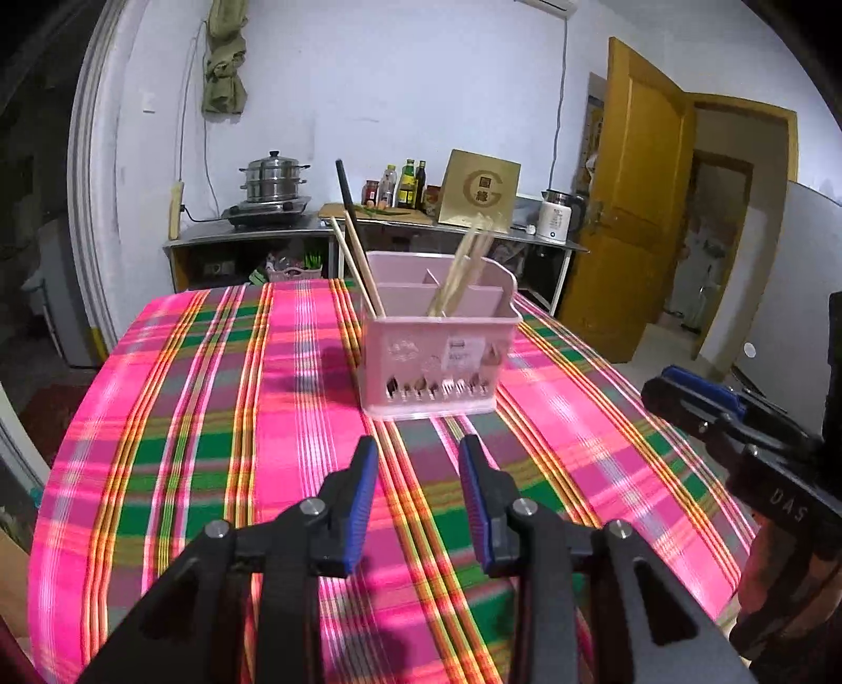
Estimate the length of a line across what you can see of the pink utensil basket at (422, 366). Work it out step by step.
Physical size: about 13.8 cm
Edges: (363, 335), (513, 335)
Size in pixels = 513 - 363 = 150 px
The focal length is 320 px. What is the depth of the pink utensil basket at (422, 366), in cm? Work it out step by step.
Distance from the camera = focal length * physical size / size in pixels = 320 * 13.8 / 150 = 29.4 cm
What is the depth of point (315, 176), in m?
1.343
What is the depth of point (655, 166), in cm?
115.1
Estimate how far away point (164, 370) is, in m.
0.322
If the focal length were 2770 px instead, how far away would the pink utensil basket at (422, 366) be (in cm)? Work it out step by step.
Distance from the camera = focal length * physical size / size in pixels = 2770 * 13.8 / 150 = 254.8 cm
